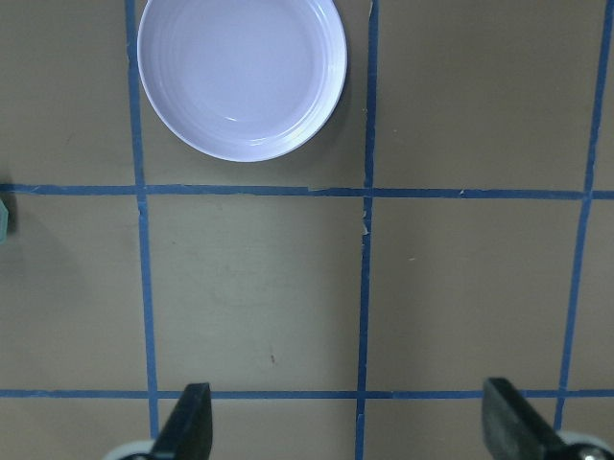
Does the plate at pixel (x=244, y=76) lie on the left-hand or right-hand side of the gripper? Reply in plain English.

Pretty sure it's left.

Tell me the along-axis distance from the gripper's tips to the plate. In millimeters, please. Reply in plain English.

Around 315 millimetres to go.

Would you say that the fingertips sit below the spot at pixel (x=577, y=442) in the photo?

No.

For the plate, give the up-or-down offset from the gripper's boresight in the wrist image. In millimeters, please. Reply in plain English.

Roughly 182 millimetres up.

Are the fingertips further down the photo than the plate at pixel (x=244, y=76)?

Yes.

